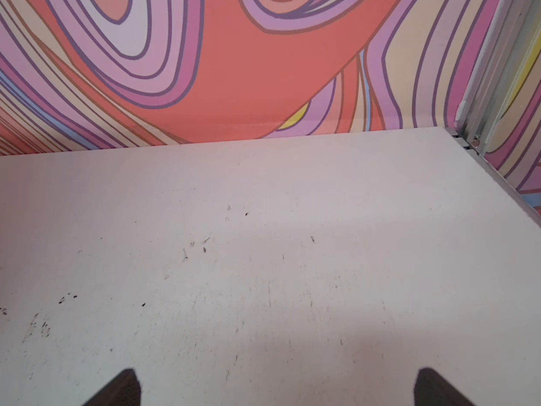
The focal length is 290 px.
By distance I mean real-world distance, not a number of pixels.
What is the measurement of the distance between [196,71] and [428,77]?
0.313m

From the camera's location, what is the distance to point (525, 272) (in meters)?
0.218

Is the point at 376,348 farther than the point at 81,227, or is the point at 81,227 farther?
the point at 81,227

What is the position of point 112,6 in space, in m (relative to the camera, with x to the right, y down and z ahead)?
(-0.183, -0.212, 0.356)

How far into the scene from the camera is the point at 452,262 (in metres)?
0.230

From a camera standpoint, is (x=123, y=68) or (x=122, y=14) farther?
(x=123, y=68)

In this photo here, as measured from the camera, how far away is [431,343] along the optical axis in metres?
0.184

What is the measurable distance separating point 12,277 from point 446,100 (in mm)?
536

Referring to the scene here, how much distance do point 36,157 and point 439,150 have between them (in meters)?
0.524

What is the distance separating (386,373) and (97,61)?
1.479ft

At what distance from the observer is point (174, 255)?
257mm

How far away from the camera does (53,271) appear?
0.833 feet

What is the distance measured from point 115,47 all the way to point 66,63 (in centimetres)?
7.0

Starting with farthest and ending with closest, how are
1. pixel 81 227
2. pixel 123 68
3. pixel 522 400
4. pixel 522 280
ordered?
pixel 123 68
pixel 81 227
pixel 522 280
pixel 522 400

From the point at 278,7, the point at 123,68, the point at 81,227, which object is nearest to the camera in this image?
the point at 81,227

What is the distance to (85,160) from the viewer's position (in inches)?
15.25

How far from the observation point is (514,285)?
0.691 ft

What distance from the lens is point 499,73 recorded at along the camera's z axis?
1.193ft

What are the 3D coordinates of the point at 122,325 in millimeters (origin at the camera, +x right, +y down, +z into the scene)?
(-107, 84, 210)

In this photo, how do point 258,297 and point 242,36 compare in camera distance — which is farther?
point 242,36

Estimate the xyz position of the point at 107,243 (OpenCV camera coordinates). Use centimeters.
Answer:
(-15.1, 3.6, 27.4)

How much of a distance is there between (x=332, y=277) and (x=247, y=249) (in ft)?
0.254

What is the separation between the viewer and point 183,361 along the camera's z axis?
0.612 feet
